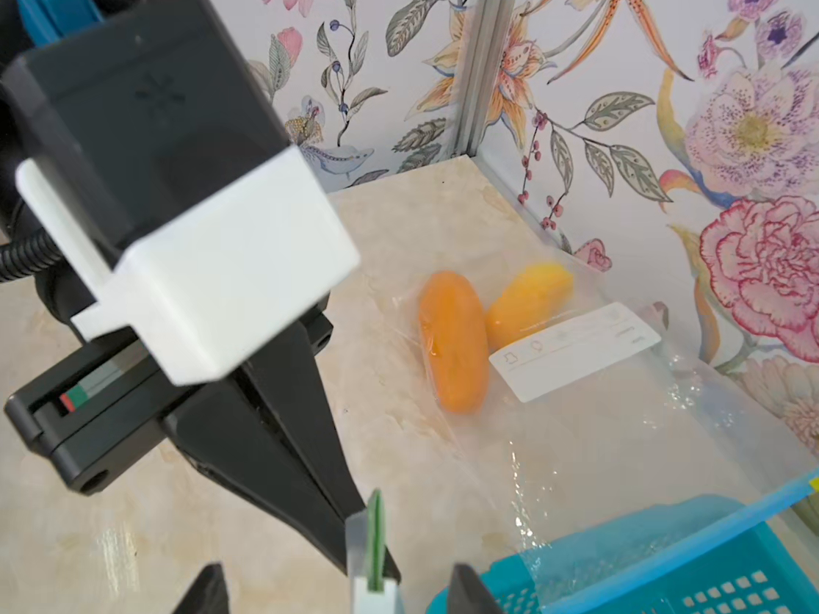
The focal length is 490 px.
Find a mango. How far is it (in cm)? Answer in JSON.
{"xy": [452, 309], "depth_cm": 49.9}
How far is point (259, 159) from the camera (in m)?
0.066
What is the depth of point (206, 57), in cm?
6.6
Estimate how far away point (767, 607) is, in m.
0.344
